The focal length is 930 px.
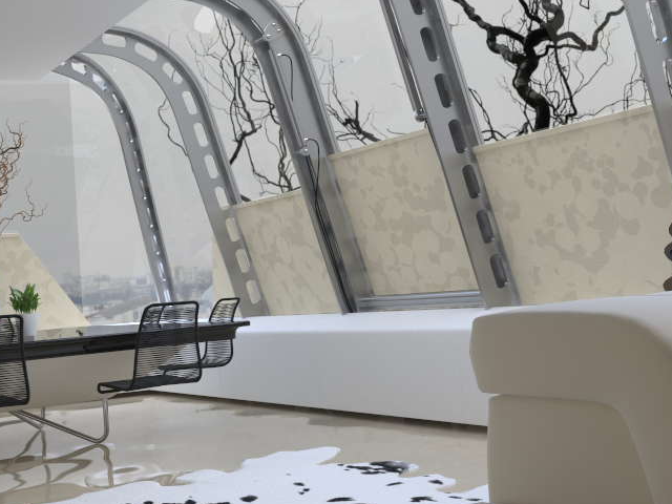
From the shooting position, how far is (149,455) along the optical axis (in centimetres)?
569

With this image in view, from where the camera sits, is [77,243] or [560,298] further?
[77,243]

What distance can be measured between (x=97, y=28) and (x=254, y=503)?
392 cm

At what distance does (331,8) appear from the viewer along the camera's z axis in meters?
6.44

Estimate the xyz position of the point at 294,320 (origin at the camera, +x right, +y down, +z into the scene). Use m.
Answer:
(-0.33, 0.55, 7.49)

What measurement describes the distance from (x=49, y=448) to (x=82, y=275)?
3.63 metres

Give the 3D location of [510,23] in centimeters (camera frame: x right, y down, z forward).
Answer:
(101, -131, 533)

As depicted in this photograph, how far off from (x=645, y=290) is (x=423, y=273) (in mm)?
1784

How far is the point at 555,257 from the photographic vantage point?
5571mm

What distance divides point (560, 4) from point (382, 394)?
9.09 ft

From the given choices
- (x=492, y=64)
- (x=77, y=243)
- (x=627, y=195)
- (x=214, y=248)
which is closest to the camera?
(x=627, y=195)

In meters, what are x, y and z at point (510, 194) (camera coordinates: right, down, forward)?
(1.07, -0.35, 5.68)

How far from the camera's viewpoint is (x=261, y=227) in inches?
317

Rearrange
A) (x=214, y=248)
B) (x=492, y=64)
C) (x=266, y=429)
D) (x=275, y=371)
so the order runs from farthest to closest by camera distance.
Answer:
(x=214, y=248), (x=275, y=371), (x=266, y=429), (x=492, y=64)

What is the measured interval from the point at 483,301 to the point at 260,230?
2793 millimetres

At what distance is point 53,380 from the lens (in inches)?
225

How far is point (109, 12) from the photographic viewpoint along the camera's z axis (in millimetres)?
6242

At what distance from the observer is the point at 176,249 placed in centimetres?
960

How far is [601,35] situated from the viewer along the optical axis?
193 inches

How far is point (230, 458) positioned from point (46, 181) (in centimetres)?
495

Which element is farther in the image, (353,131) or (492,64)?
(353,131)

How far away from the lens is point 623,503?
1.68 metres
